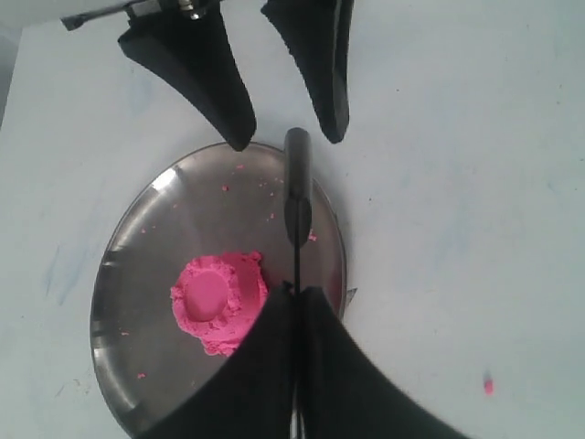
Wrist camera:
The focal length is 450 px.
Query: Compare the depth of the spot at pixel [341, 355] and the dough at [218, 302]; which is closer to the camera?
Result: Looks like the spot at pixel [341, 355].
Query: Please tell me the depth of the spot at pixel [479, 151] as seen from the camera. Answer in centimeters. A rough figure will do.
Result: Maybe 32 centimeters.
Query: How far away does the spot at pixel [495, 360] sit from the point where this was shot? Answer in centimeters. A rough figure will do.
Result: Approximately 28 centimeters.
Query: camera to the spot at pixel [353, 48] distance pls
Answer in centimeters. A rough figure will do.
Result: Roughly 41 centimeters from the viewpoint.
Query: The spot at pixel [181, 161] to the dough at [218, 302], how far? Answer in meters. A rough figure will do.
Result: Best guess: 0.16 meters.
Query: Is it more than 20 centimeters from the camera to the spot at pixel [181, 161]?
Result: yes
